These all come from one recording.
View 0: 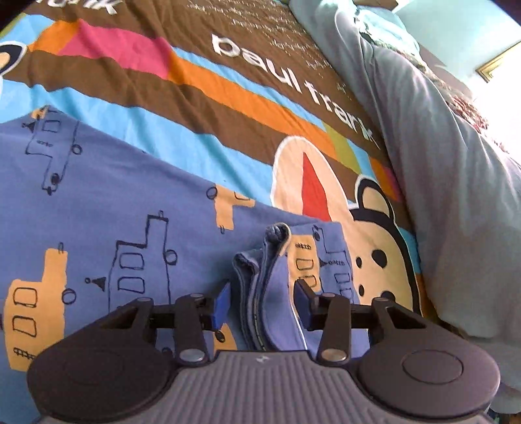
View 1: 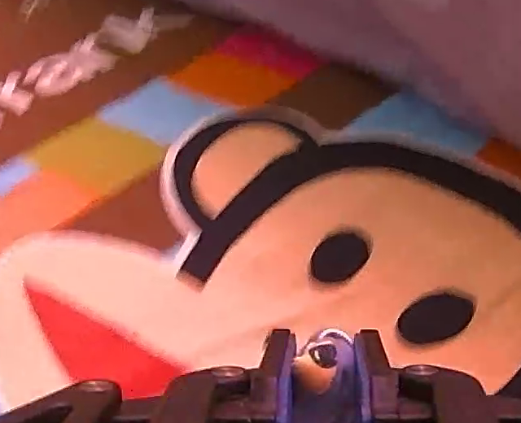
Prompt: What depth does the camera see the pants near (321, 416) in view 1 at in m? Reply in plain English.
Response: I'd say 0.131 m.

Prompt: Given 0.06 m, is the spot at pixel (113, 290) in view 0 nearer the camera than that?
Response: No.

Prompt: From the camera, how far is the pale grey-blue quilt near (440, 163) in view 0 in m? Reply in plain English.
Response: Estimated at 0.356 m.

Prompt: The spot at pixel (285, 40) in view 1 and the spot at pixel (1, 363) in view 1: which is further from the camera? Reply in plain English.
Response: The farther one is the spot at pixel (285, 40) in view 1.

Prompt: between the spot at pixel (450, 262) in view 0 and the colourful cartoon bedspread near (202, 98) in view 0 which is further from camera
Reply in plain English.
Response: I'd go with the spot at pixel (450, 262) in view 0.

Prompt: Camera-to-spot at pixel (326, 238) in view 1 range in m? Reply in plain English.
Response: About 0.357 m.

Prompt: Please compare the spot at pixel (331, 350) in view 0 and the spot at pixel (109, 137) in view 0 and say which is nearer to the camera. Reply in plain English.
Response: The spot at pixel (331, 350) in view 0, it seems.

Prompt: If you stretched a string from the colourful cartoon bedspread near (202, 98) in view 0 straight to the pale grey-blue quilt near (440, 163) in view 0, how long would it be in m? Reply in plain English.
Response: The distance is about 0.419 m.

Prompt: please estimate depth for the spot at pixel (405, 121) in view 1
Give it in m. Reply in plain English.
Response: Depth: 0.426 m.

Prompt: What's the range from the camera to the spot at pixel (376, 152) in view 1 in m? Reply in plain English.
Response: The camera is 0.404 m from the spot at pixel (376, 152) in view 1.

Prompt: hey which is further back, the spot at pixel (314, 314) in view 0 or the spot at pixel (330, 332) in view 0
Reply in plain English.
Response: The spot at pixel (314, 314) in view 0 is further.

